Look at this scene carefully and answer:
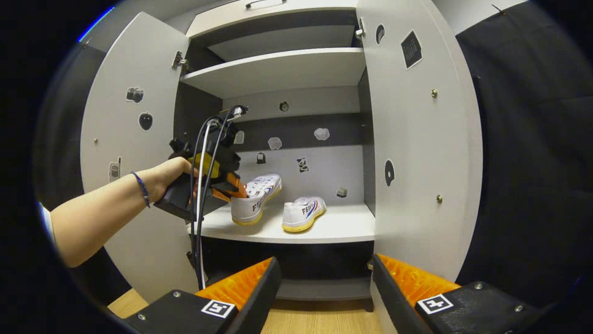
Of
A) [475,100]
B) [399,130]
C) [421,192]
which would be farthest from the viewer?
[399,130]

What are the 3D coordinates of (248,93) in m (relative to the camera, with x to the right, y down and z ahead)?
(-0.182, -0.301, 0.652)

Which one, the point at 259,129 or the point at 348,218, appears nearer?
the point at 348,218

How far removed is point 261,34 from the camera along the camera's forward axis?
0.466 meters

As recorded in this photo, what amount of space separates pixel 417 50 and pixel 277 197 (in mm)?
644

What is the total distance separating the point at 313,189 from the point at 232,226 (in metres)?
0.317

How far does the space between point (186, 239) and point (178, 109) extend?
387mm

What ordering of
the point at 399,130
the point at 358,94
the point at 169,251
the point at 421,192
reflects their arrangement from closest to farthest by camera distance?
the point at 421,192, the point at 399,130, the point at 169,251, the point at 358,94

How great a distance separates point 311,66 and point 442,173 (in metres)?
0.457

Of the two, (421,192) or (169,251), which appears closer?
(421,192)

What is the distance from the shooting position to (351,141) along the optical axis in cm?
64.3

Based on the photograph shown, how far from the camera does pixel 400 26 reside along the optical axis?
0.145m

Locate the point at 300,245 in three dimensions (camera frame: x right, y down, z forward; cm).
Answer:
(0.8, 34.0, 69.7)

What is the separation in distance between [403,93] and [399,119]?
0.040 m

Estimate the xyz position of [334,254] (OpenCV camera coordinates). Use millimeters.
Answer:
(122, 343, 605)

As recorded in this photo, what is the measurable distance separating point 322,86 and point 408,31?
20.79 inches

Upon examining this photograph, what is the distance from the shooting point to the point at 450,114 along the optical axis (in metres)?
0.107

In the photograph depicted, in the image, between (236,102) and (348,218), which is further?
(236,102)

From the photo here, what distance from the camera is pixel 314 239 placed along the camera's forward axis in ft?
1.283

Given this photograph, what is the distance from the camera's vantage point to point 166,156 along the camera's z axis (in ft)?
1.299

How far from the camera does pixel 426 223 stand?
0.154m

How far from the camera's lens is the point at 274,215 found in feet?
1.867

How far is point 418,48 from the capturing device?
12.6 cm
